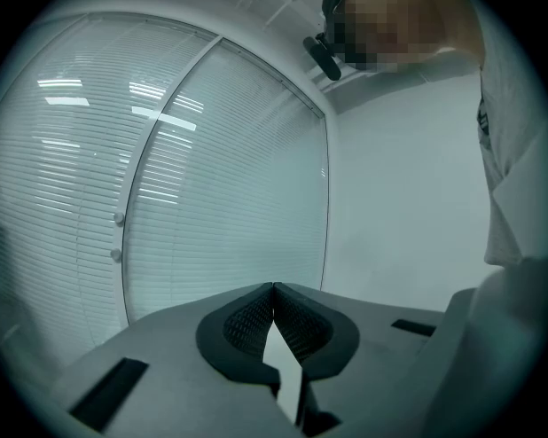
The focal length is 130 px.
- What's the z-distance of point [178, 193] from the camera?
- Around 40.7 centimeters.
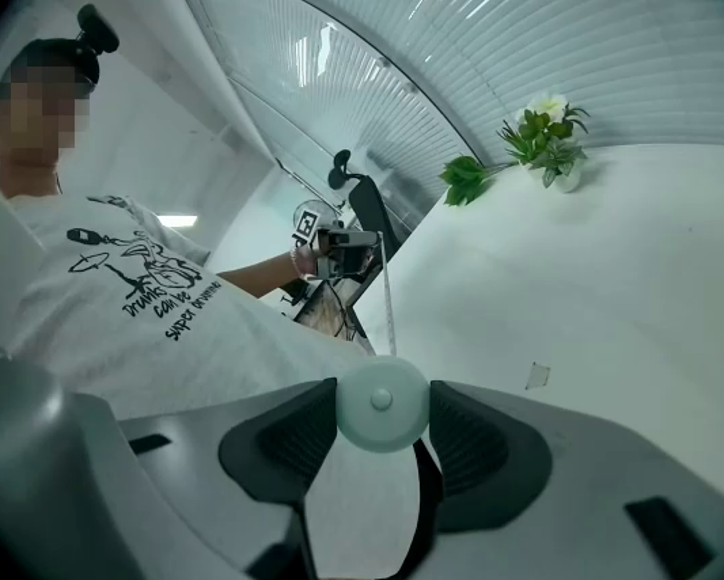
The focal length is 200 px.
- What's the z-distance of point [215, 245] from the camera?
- Around 382.5 centimeters.
